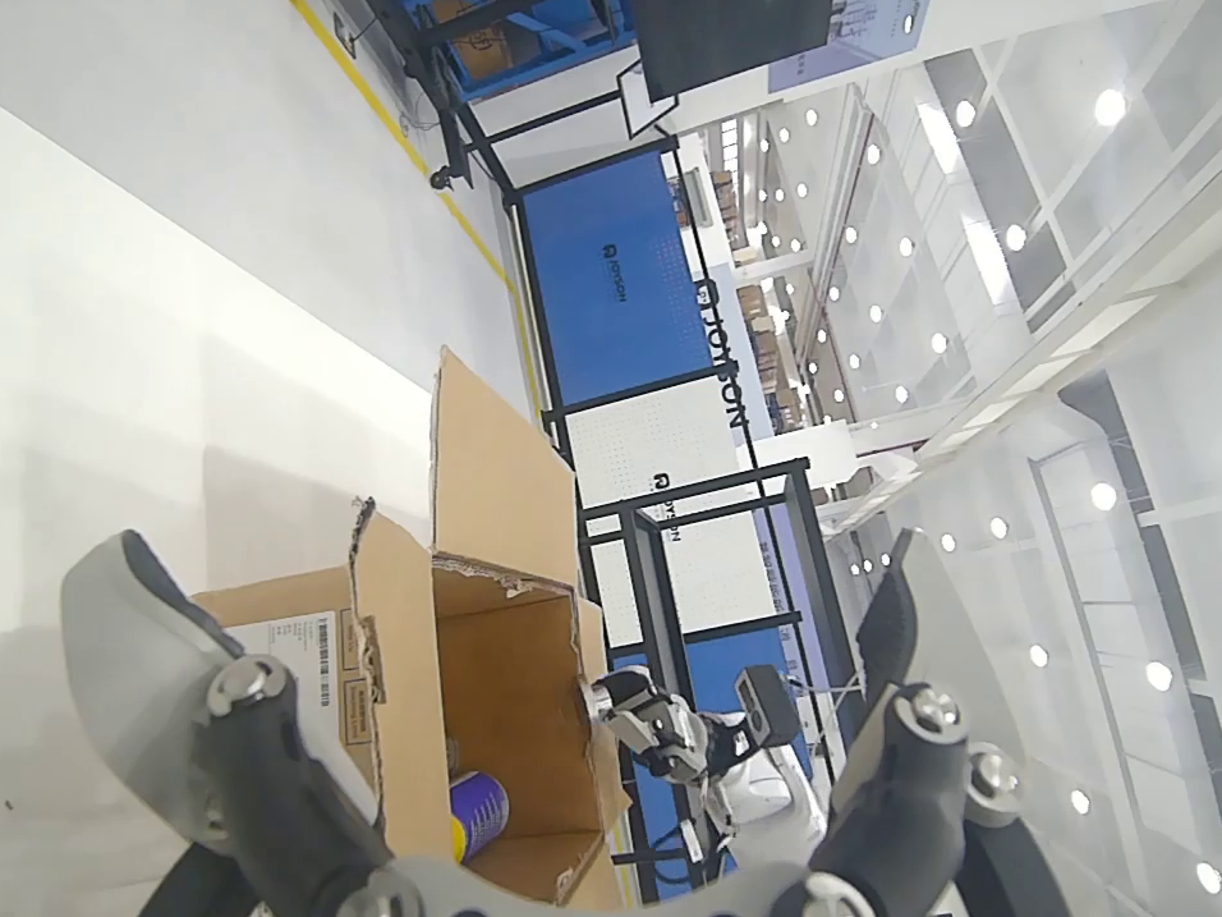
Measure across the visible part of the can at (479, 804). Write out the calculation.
Physical size ≈ 6.2 cm
Opposite edges: (477, 771), (483, 847)
Size in pixels = √((483 - 477)² + (847 - 771)²) = 76 px
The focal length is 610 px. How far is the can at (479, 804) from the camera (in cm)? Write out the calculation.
Depth = focal length × physical size / size in pixels = 610 × 6.2 / 76 = 49.8 cm
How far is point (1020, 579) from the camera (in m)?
5.894
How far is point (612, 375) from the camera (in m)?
3.544
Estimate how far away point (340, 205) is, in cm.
190.3
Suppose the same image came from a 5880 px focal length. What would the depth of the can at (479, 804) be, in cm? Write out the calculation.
Depth = focal length × physical size / size in pixels = 5880 × 6.2 / 76 = 479.7 cm
